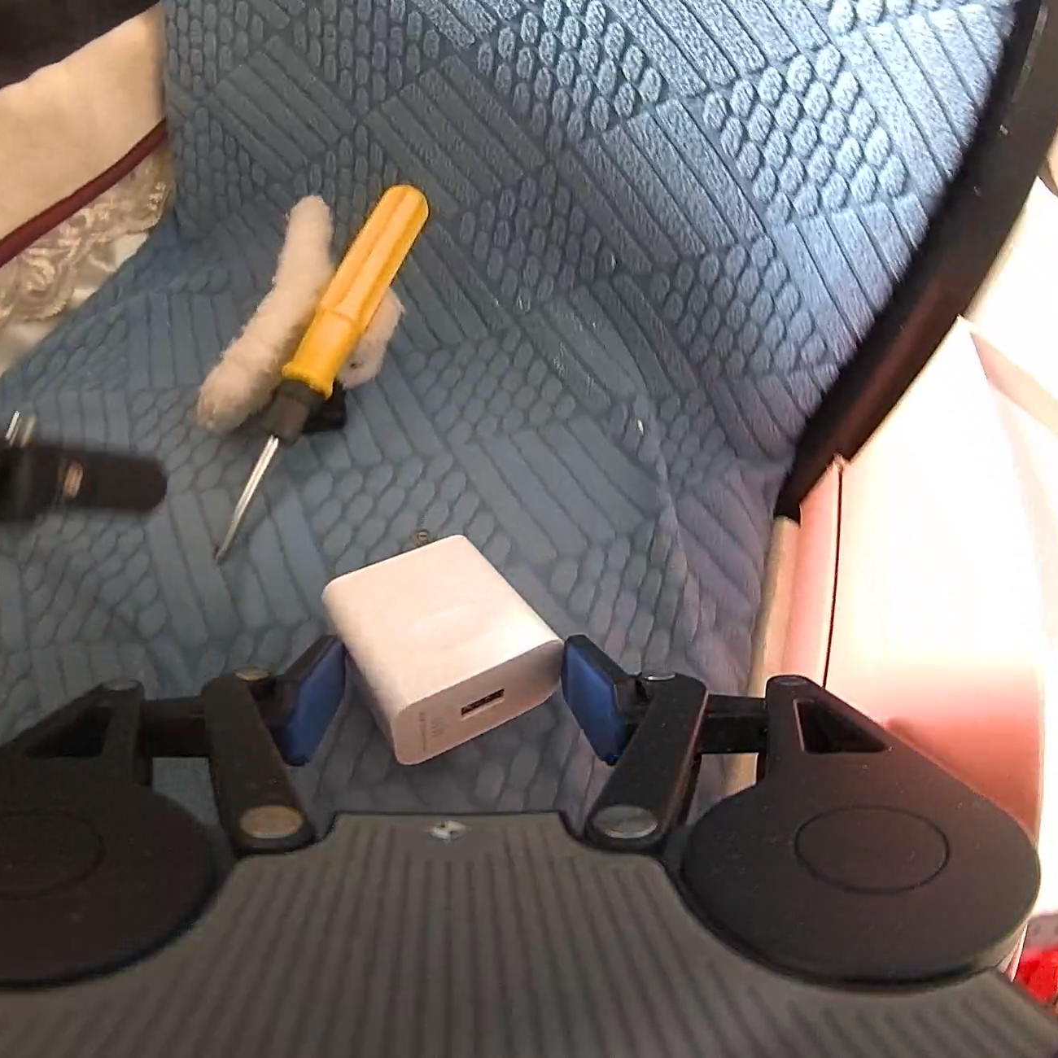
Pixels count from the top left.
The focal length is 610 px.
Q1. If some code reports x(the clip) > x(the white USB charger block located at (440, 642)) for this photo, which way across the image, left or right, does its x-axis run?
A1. left

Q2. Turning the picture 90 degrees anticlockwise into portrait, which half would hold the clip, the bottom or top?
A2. bottom

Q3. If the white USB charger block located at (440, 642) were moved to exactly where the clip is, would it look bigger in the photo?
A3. no

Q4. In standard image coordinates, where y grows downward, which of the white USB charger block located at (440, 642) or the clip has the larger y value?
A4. the white USB charger block

